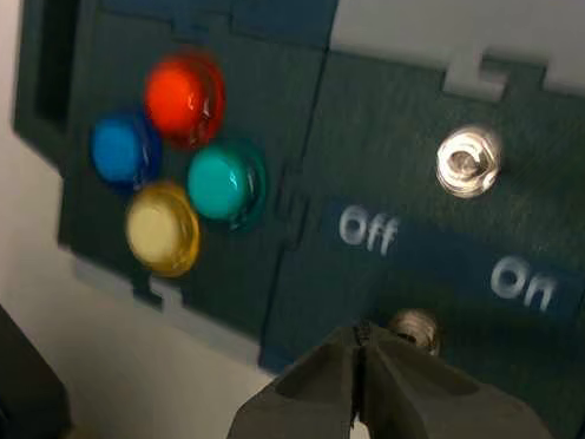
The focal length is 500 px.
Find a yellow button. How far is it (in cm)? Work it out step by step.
Position in the image: (163, 224)
Opposite edges: (155, 183), (170, 276)
Apparent span = sqrt((170 - 155)**2 + (276 - 183)**2) = 94 px
Actual span ~ 3.4 cm
Distance = focal length * actual span / apparent span = 500 * 3.4 / 94 = 18.1 cm
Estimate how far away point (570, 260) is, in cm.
12.5
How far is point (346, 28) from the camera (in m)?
0.14
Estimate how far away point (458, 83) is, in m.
0.13
